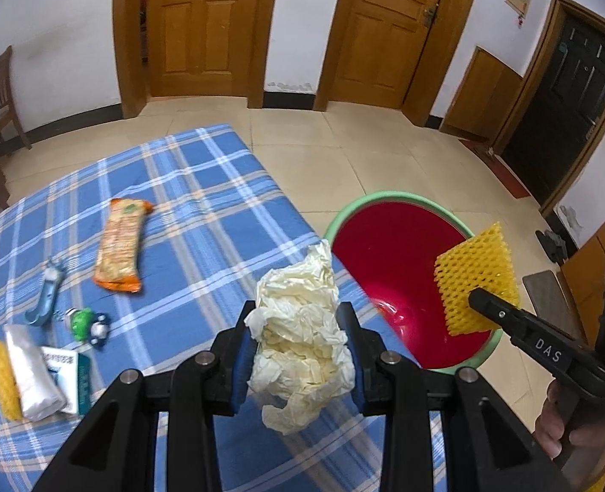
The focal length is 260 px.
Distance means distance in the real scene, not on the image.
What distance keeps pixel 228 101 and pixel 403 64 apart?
4.743 feet

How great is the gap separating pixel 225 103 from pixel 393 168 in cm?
120.5

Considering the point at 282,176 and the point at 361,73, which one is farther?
the point at 361,73

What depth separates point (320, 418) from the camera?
152 mm

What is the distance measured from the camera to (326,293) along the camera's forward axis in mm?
109

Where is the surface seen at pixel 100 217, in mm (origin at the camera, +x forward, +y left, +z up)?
(221, 218, 30)

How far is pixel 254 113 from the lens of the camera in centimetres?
152.7

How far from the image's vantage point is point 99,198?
23.6 centimetres

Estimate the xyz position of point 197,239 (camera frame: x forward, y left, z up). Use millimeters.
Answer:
(226, 96, 5)

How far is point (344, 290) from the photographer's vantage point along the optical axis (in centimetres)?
21.7

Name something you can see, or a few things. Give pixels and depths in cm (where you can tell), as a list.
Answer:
- small green toy [85, 322]: 14.4 cm
- box [65, 369]
- table [202, 199]: 25.7 cm
- white bag [32, 374]
- snack pack [121, 244]: 18.6 cm
- crumpled tissue wad [299, 338]: 9.4 cm

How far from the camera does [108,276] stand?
172mm

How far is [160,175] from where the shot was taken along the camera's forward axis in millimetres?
271

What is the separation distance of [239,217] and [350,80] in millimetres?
1995

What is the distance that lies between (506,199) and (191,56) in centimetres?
254.2

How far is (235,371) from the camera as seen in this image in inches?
2.93

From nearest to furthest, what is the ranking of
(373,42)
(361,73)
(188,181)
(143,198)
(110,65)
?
(143,198)
(188,181)
(110,65)
(373,42)
(361,73)

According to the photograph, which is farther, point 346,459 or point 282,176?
point 282,176
